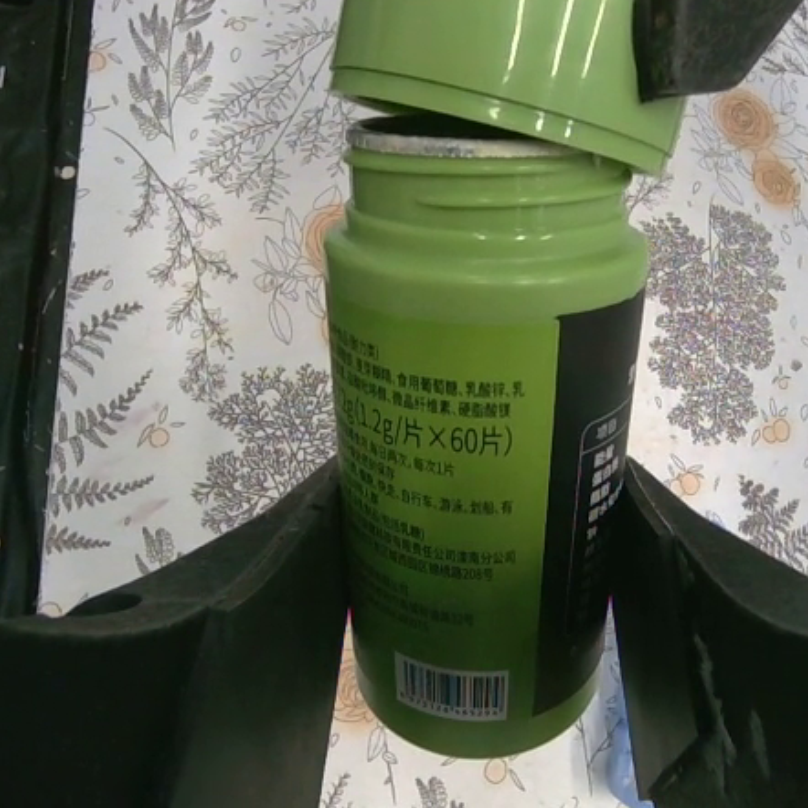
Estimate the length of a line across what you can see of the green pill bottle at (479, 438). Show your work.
Physical size ≈ 4.4 cm
Edge pixels: (339, 423), (624, 455)
Size in the image = √((624 − 339)² + (455 − 423)²) = 287 px
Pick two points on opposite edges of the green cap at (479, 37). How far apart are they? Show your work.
Physical size ≈ 3.7 cm
Edge pixels: (344, 6), (636, 73)
Size in the image = √((636 − 344)² + (73 − 6)²) = 300 px
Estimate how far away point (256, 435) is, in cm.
29.3
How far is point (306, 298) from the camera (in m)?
0.312
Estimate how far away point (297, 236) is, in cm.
31.9
